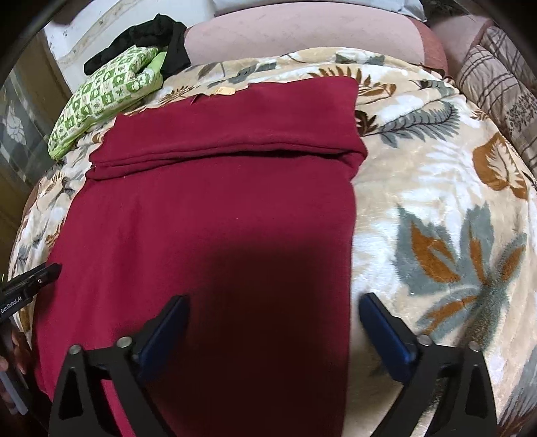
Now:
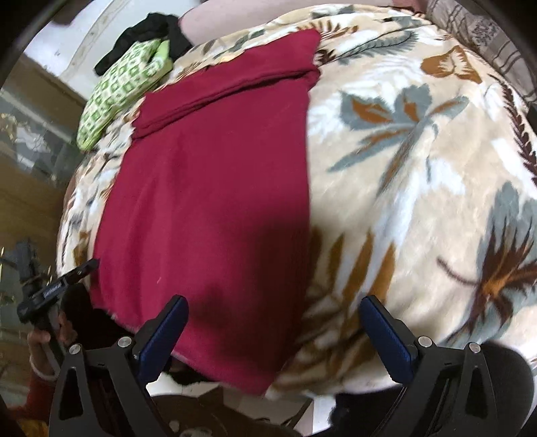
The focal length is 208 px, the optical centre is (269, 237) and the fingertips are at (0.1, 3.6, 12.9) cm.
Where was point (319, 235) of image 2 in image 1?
out of view
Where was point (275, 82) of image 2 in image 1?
[296, 156]
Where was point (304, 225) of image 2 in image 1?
out of view
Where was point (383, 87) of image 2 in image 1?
[446, 205]
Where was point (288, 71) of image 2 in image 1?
[318, 144]
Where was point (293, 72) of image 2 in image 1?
[327, 149]
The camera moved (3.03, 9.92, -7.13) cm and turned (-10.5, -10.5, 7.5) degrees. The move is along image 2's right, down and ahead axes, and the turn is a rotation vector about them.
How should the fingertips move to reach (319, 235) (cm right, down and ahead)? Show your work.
Same point in image 1: out of view, so can't triangulate
Depth ≈ 13.6 cm
Right of the camera = (x - centre x) · depth / focal length = (319 - 269) · 13.6 / 208 = 3.3 cm
Down from the camera = (y - centre y) · depth / focal length = (235 - 237) · 13.6 / 208 = -0.1 cm
From the fingertips = (right, down, depth) - fingertips = (3.3, -0.1, 13.6) - (0.1, 3.6, 12.9) = (3.2, -3.7, 0.7) cm
Between the fingers? no
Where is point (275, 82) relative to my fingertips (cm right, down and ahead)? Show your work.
Same point in image 1: (296, 156)
Lens distortion: significant, but it mostly cancels in the depth
Corrected for the turn = (296, 156) rotated by (10.5, 10.5, -7.5) degrees = (326, 98)
Disparity in x = 326 - 275 = 51 px
Pixels from centre = 326 - 269 = 57 px
Depth = (focal length · move right - pixels from centre · move ahead) / disparity = (208 · 3.03 - 57 · (-7.13)) / 51 = (630.24 - (-406.41)) / 51 = 1036.65 / 51 = 20.3 cm
Right of the camera ≈ 0.7 cm
Down from the camera ≈ -19.1 cm
From the fingertips = (right, down, depth) - fingertips = (0.7, -19.1, 20.3) - (0.1, 3.6, 12.9) = (0.6, -22.7, 7.4) cm
Between the fingers? no
